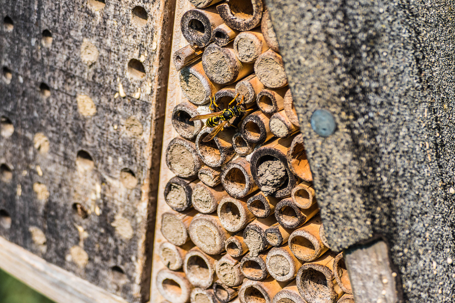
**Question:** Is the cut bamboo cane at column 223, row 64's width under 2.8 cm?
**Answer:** Yes.

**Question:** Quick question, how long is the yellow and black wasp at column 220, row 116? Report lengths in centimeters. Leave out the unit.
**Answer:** 1.8

